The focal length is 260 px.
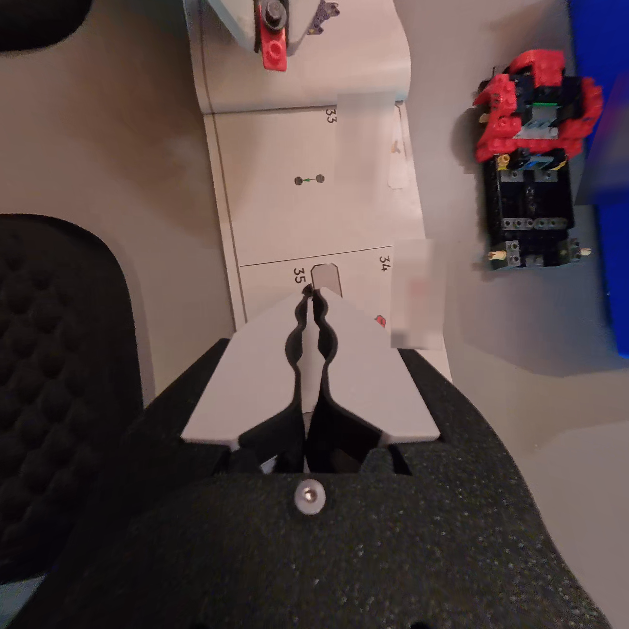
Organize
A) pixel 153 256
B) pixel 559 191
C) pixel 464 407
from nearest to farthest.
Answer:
pixel 464 407 < pixel 153 256 < pixel 559 191

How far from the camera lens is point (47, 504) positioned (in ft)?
0.418

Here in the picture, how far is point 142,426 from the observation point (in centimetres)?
6.6

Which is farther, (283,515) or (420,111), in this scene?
(420,111)

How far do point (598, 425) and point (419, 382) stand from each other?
20.4 cm

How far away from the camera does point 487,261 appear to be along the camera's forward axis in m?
0.177

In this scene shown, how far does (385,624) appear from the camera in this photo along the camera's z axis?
1.44 inches

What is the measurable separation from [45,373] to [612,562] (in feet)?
1.203

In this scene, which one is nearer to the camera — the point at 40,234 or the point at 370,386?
the point at 370,386

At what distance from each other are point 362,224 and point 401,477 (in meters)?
0.147

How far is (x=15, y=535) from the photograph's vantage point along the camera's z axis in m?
0.125

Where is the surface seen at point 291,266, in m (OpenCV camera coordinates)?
(-0.014, -0.029, 0.163)

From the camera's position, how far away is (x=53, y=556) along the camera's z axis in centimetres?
12.8

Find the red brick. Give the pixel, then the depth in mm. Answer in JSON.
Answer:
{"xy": [274, 51], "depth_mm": 86}

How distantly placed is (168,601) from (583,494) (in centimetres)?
26.1

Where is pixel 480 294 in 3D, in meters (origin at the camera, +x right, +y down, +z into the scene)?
(0.110, -0.014, 0.176)

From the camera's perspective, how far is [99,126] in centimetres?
15.4

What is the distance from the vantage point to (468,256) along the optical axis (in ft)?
0.577

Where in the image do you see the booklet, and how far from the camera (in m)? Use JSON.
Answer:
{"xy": [289, 204], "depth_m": 0.163}
